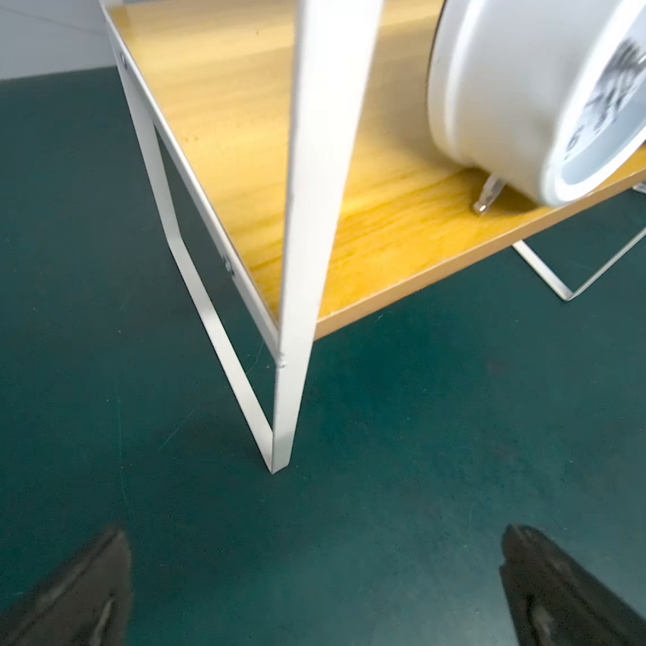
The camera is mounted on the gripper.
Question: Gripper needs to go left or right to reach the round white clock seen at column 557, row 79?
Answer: right

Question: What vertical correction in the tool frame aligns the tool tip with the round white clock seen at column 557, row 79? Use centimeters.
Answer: 9.7 up

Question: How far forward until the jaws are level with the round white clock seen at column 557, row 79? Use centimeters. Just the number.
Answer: 4.5

